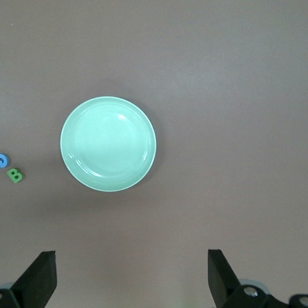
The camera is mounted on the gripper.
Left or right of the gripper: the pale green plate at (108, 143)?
Left.

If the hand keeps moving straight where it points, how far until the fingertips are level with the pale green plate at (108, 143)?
15.8 in.

